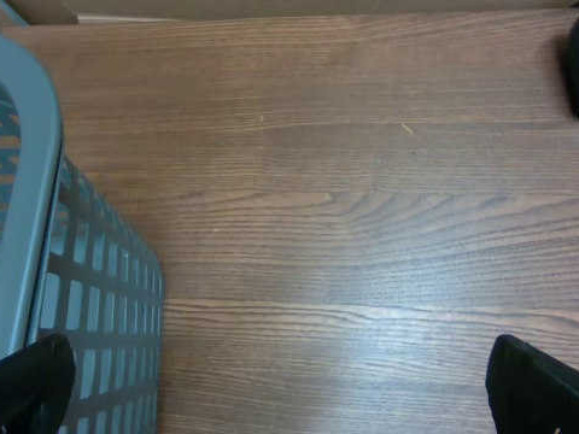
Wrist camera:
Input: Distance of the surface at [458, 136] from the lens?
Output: 18.0 inches.
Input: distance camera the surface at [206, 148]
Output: 18.5 inches.
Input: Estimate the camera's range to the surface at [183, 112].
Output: 19.3 inches.
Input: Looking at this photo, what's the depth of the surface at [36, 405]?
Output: 3.1 inches.
